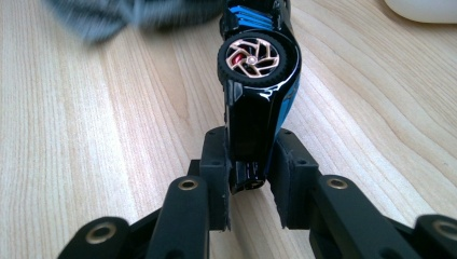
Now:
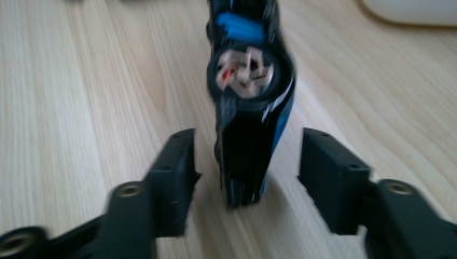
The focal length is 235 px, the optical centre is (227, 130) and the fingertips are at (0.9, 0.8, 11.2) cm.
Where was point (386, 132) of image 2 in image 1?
[417, 138]
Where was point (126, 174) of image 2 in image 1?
[153, 186]
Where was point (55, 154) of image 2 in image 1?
[85, 166]
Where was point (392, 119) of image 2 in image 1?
[424, 125]
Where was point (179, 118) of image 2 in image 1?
[202, 127]
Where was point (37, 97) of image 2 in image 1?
[67, 113]
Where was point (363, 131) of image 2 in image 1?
[393, 138]
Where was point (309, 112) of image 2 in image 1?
[334, 119]
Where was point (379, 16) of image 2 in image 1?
[405, 17]
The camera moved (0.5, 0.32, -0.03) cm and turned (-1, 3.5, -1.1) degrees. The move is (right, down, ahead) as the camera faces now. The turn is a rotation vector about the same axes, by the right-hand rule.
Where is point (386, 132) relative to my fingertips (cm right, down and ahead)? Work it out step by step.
In image 1: (417, 138)
Lens distortion: small
With the camera's turn undone = (417, 138) rotated by (1, -3.5, 1.1) degrees = (394, 137)
Shift in x = 394 − 386 = 8 px, too small to triangulate
Depth by eye ≈ 13.9 cm
Right of the camera = (x − centre x) × depth ÷ focal length = (386 − 227) × 13.9 ÷ 235 = 9.4 cm
Down from the camera = (y − centre y) × depth ÷ focal length = (132 − 130) × 13.9 ÷ 235 = 0.1 cm
From the fingertips = (right, down, depth) − fingertips = (9.4, 0.1, 13.9) − (0.9, 0.8, 11.2) = (8.5, -0.7, 2.7) cm
Would the fingertips close on that exact spot? no
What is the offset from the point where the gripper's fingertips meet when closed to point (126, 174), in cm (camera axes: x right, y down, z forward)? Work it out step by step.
In image 1: (153, 186)
Lens distortion: small
With the camera's turn undone = (153, 186) rotated by (1, -3.5, 1.1) degrees = (136, 181)
Shift in x = 136 − 126 = 10 px
Pixels from centre = 136 − 227 = -91 px
Depth = (focal length × move right − pixels from centre × move ahead) ÷ shift = (235 × 0.5 − (-91) × (-0.03)) ÷ 10 = (117.5 − 2.73) ÷ 10 = 114.77 ÷ 10 = 11.5 cm
Right of the camera = (x − centre x) × depth ÷ focal length = (126 − 227) × 11.5 ÷ 235 = -4.9 cm
Down from the camera = (y − centre y) × depth ÷ focal length = (174 − 130) × 11.5 ÷ 235 = 2.2 cm
From the fingertips = (right, down, depth) − fingertips = (-4.9, 2.2, 11.5) − (0.9, 0.8, 11.2) = (-5.8, 1.4, 0.3) cm
Would the fingertips close on that exact spot? no
